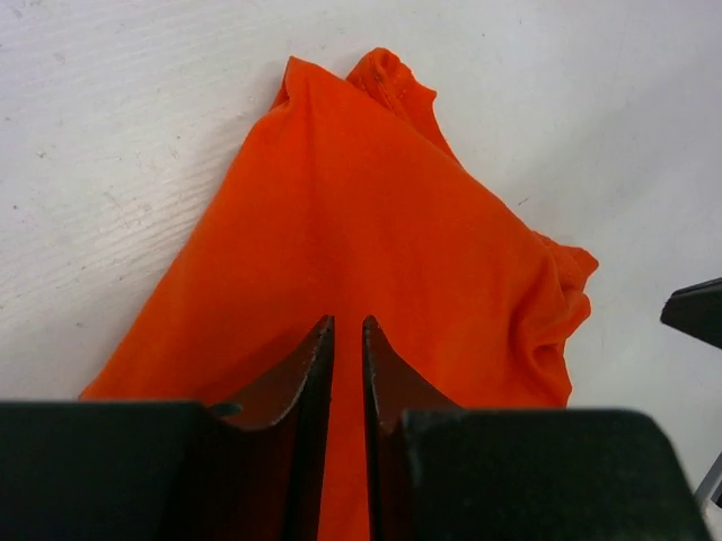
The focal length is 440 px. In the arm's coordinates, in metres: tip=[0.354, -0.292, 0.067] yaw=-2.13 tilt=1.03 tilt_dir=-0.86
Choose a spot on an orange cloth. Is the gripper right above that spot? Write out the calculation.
Orange cloth: at (346, 213)
Spot straight below the gripper: (294, 342)
Gap right in the image ~ 0.011 m
Gap up in the image ~ 0.053 m
Image right, in the arm's axes = (cos(yaw), sin(yaw)) = (cos(-2.13), sin(-2.13)) = (-0.531, -0.848)
Image up, in the arm's axes = (-sin(yaw), cos(yaw)) = (0.848, -0.531)
Move = gap right * image right + gap up * image up = 0.011 * (-0.531, -0.848) + 0.053 * (0.848, -0.531) = (0.039, -0.037) m
New position = tip + move = (0.354, -0.292) + (0.039, -0.037) = (0.393, -0.329) m
Distance to move = sqrt(0.039**2 + (-0.037)**2) = 0.054 m
Lined up (within 0.02 m)? 0.054 >= 0.02, so no
